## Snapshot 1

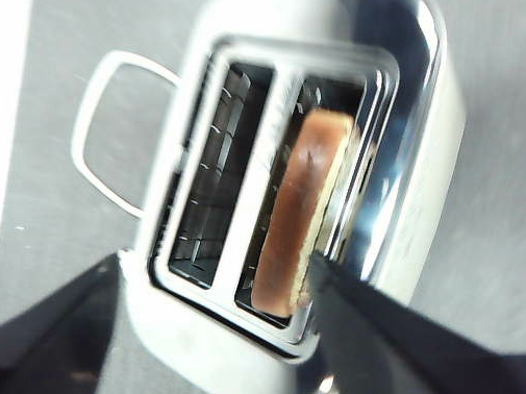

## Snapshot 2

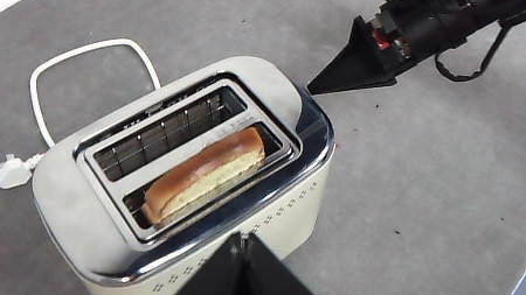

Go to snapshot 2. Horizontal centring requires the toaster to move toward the right.
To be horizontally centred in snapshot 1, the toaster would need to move left.
